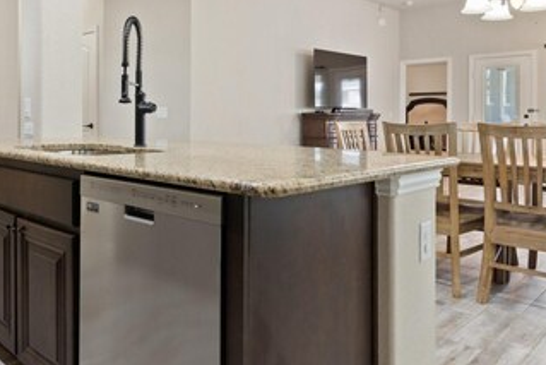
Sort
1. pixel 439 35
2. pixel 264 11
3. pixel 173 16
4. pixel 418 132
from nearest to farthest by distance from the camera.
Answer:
pixel 418 132
pixel 173 16
pixel 264 11
pixel 439 35

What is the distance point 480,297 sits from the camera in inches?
127

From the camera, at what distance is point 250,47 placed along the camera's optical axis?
6.08 m

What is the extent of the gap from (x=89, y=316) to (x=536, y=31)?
8.15 m

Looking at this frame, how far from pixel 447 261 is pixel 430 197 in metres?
2.37

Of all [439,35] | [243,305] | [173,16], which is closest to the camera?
[243,305]

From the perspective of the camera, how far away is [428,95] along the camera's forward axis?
9.74 metres

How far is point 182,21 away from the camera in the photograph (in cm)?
523

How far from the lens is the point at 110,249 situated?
149cm

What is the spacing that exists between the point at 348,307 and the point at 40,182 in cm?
109

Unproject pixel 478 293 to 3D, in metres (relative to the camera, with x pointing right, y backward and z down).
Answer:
(1.11, -3.24, 0.60)

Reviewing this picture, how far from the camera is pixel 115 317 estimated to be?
1.49 meters

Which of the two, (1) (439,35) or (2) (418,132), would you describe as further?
(1) (439,35)

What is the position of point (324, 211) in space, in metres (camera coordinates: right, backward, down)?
(0.12, -1.42, 0.07)

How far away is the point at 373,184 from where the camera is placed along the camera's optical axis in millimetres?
1625

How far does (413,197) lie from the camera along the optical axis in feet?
5.66

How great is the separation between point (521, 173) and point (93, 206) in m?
2.43

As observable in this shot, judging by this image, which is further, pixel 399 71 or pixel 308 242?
pixel 399 71

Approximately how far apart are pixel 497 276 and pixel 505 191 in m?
0.76

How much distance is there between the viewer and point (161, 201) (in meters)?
1.31

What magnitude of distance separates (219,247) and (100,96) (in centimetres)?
460

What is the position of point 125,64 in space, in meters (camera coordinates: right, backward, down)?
(-0.72, -2.43, -0.58)

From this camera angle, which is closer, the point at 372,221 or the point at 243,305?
the point at 243,305
